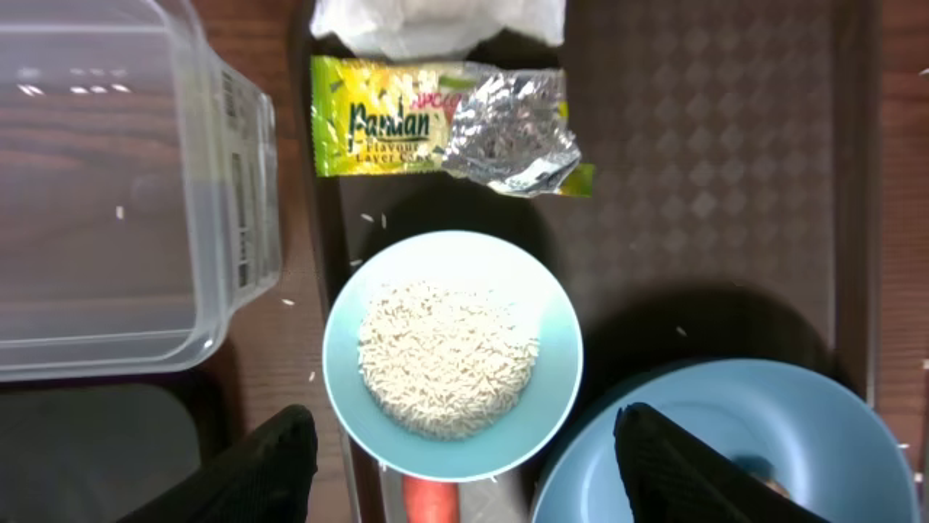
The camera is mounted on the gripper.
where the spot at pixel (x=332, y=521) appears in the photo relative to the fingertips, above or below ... below
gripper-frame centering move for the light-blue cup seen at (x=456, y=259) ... left: 5 mm and down: 28 mm
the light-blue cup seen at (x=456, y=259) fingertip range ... 141 mm
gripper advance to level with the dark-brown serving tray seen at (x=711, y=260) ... 166 mm
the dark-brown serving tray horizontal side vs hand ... right
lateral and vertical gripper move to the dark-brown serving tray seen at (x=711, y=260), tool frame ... right: 137 mm and down: 43 mm
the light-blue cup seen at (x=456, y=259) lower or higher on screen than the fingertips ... higher
